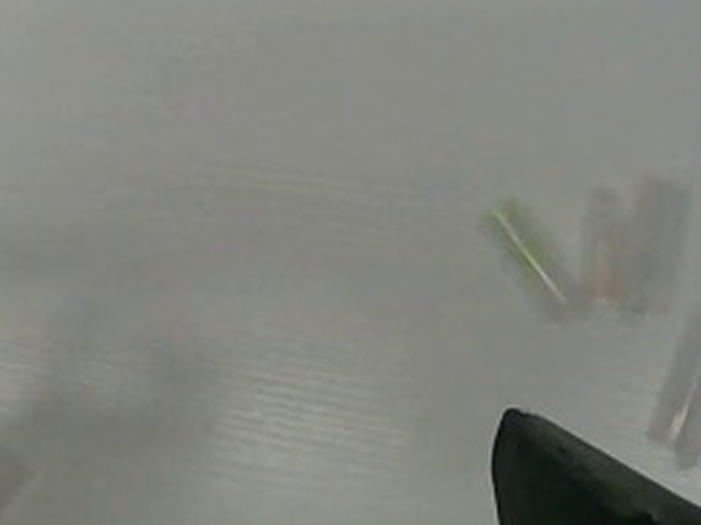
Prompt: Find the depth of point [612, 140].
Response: ~0.345 m

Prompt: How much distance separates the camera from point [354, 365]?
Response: ~0.342 m

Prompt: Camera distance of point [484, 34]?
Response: ~0.361 m

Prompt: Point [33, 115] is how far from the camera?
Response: ~0.387 m

